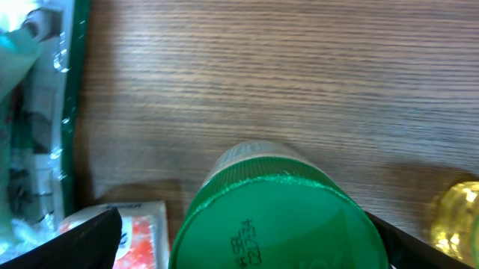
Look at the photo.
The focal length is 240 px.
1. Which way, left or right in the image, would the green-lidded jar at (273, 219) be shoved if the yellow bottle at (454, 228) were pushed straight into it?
left
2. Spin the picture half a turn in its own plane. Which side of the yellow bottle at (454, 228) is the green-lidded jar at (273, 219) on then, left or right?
right
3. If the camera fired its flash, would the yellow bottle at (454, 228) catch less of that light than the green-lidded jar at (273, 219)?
yes
